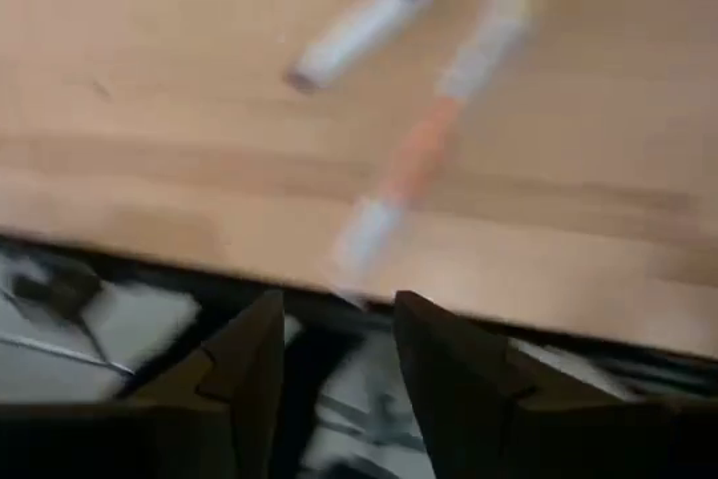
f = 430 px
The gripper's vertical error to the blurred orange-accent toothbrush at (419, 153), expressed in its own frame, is 2.1 centimeters up.
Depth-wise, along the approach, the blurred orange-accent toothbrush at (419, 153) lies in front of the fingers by 10.7 centimeters.
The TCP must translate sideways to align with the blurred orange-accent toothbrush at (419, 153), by 4.3 centimeters right.
